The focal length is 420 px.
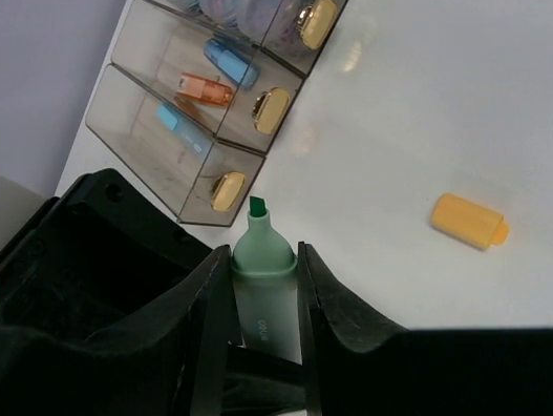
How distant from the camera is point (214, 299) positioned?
0.101 m

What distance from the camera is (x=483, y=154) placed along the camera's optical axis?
10.67 inches

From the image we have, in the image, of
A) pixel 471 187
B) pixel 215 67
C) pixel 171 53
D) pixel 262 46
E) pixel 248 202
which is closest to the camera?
pixel 471 187

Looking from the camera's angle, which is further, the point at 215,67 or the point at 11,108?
the point at 11,108

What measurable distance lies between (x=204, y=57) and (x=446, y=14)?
0.855 ft

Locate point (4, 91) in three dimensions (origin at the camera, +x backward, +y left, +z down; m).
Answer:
(-0.557, 0.369, -0.157)

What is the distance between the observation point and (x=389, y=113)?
0.315 meters

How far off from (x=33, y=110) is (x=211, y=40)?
32.5 centimetres

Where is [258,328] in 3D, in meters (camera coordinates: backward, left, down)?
(-0.146, 0.006, 0.042)

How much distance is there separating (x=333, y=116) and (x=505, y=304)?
19.0 cm

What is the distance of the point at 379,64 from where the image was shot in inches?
12.83

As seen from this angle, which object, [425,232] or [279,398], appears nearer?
[279,398]

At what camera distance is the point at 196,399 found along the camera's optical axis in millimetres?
81

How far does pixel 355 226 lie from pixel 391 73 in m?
0.122

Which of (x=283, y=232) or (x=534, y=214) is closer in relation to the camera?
(x=534, y=214)

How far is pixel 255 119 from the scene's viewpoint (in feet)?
1.107

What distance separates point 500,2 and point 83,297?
12.11 inches

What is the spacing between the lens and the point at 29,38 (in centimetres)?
54.7

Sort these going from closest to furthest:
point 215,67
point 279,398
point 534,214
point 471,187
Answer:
1. point 279,398
2. point 534,214
3. point 471,187
4. point 215,67

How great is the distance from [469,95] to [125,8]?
1.643 feet

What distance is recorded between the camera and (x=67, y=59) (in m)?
0.590

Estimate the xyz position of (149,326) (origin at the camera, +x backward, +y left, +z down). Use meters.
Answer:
(-0.079, 0.024, 0.022)

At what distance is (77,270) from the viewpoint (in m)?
0.145
